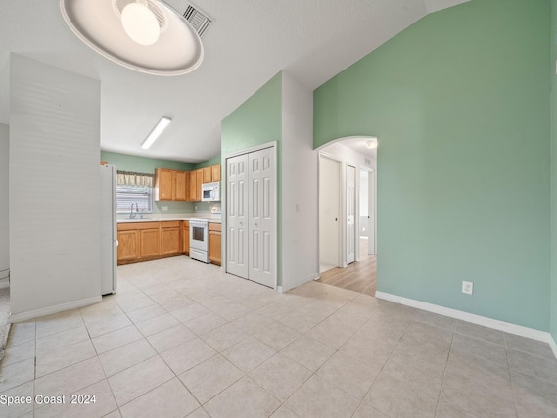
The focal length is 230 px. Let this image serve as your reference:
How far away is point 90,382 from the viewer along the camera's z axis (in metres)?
1.57

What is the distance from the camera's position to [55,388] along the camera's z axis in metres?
1.51

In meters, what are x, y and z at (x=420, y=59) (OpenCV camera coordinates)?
(1.72, -1.82, 2.82)

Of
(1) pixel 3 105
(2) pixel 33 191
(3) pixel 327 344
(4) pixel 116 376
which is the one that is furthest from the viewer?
(1) pixel 3 105

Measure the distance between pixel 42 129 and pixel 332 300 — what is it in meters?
3.98

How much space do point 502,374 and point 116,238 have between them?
433 cm

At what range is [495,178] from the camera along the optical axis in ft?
7.86

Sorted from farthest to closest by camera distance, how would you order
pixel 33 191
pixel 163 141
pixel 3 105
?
pixel 163 141
pixel 3 105
pixel 33 191

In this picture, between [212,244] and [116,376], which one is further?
[212,244]

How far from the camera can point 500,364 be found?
1.84 m

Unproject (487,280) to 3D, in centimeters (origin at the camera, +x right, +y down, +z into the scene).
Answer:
(217, 75, 243)

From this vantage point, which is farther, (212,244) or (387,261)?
(212,244)

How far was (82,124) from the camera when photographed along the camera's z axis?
9.02 feet

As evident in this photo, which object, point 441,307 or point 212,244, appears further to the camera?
point 212,244

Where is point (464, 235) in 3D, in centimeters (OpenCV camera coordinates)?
(204, 29, 255)

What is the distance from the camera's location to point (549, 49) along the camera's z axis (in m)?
2.17

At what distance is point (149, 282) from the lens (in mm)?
3640

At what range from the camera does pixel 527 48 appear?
2254mm

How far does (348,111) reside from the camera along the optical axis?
3415 millimetres

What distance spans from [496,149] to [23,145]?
497cm

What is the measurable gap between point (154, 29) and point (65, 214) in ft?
7.52

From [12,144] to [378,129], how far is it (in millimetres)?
4241

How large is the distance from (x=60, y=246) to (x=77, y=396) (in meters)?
1.89
